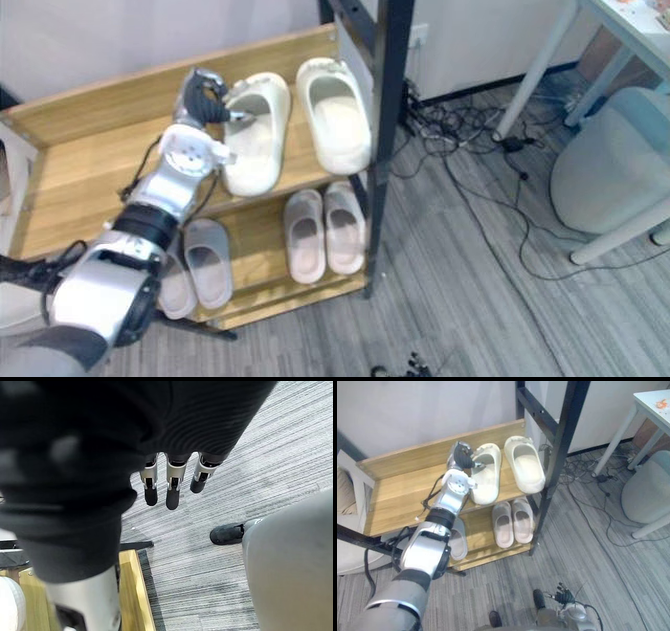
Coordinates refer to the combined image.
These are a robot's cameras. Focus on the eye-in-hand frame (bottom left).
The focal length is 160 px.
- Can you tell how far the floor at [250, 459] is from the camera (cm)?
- approx. 52.8 centimetres
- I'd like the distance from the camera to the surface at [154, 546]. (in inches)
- approx. 25.0 inches
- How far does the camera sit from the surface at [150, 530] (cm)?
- approx. 64.9 centimetres
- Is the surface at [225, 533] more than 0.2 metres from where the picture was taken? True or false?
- true
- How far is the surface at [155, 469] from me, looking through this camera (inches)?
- approx. 4.8 inches
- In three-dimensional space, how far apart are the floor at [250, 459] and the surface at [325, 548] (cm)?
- approx. 48.5 centimetres
